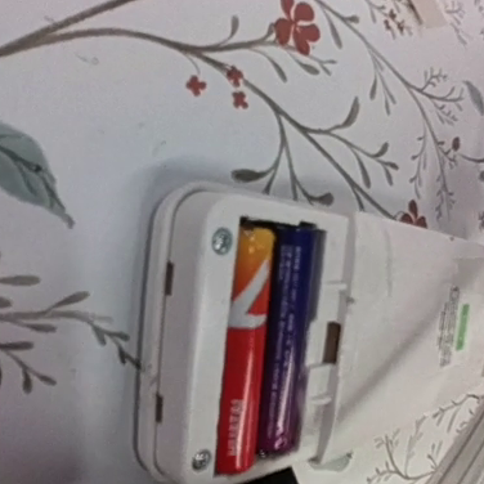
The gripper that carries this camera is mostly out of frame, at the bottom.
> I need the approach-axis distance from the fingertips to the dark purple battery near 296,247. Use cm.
0.8 centimeters
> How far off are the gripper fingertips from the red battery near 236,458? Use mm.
29 millimeters
